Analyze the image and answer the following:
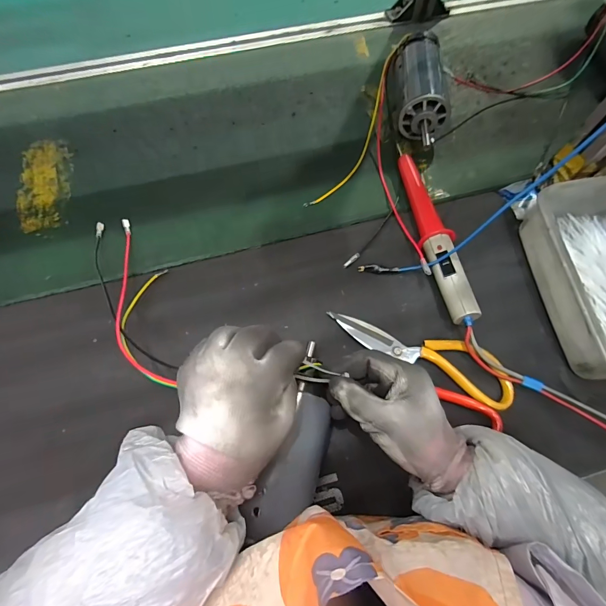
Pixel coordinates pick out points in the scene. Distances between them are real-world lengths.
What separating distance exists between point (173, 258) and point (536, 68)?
26.49 inches

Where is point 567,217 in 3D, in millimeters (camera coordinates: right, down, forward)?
(335, -108, 430)

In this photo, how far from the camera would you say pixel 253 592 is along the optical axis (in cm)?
18.5

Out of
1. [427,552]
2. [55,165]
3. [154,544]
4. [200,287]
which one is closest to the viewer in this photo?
[154,544]

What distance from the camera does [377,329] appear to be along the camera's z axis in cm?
38.5

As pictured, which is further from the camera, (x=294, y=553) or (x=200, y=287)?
(x=200, y=287)

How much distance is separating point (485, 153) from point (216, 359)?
0.50 m

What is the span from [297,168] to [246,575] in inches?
17.71

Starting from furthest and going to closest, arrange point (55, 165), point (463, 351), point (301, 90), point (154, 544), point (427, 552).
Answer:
1. point (301, 90)
2. point (55, 165)
3. point (463, 351)
4. point (427, 552)
5. point (154, 544)

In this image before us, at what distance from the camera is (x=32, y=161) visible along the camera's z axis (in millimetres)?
489

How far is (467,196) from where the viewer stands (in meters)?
0.47

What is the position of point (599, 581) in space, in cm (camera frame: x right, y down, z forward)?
(18.5, 17.4, 21.3)

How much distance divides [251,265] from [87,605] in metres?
0.32

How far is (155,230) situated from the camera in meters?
0.44

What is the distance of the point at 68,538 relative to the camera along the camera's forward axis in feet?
0.60

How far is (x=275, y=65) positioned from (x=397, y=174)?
29.3cm

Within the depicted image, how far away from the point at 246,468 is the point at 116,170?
1.519 ft

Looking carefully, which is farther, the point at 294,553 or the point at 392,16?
the point at 392,16

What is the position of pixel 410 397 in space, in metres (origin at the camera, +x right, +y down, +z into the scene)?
(0.084, 0.074, 0.266)

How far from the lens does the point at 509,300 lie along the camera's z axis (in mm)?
419

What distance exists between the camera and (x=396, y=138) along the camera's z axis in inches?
20.07

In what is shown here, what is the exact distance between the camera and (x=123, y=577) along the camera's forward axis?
17.1cm
